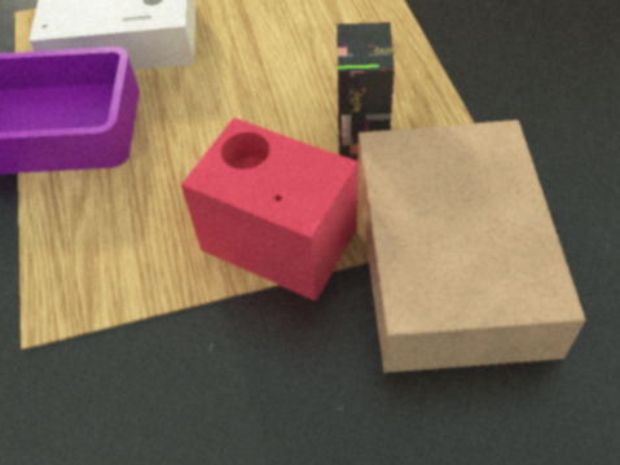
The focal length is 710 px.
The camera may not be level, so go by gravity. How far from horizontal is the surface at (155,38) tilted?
90°
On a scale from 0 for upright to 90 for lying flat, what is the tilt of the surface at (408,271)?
90°
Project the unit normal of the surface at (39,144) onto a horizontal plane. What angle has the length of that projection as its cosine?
0°
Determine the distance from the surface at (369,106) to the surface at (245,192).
12 cm
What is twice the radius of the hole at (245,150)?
3 cm
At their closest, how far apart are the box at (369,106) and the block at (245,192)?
5 cm
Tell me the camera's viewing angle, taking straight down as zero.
35°
